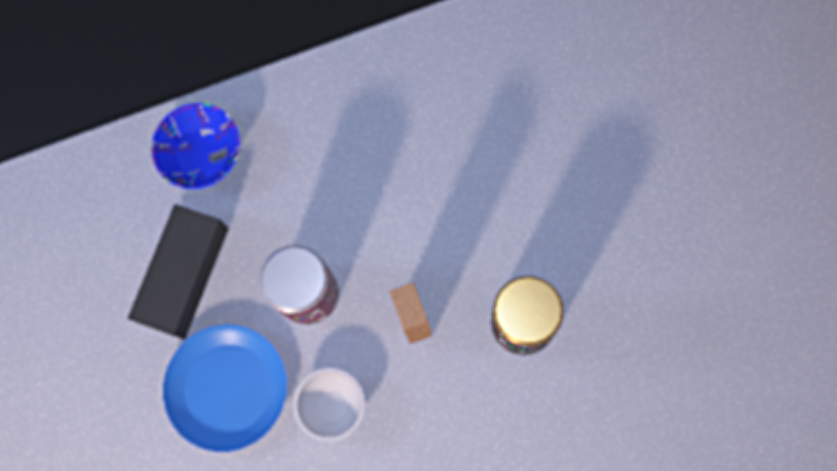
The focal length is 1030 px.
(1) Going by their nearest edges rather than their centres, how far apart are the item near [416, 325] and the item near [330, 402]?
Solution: About 7.3 centimetres.
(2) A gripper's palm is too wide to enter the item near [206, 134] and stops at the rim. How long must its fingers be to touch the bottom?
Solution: About 3.4 centimetres.
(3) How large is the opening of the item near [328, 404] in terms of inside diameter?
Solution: About 7.1 centimetres.
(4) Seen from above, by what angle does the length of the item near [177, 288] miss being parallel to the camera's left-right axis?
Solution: About 71 deg.
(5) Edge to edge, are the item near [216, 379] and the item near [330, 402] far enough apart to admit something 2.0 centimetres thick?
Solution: No.
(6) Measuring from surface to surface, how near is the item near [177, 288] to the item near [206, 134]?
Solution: About 2.2 centimetres.
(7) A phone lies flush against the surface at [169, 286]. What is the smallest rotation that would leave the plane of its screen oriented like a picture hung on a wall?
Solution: About 90 deg.
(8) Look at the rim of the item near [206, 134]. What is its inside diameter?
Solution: About 10.3 centimetres.
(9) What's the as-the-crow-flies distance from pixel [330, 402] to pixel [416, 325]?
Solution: About 17.9 centimetres.
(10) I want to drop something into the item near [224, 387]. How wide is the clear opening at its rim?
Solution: About 14.2 centimetres.
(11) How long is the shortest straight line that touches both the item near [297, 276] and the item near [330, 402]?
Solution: About 5.6 centimetres.
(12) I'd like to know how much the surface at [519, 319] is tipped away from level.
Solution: About 0 deg.
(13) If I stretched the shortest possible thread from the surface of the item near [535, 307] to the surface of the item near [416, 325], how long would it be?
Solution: About 6.8 centimetres.
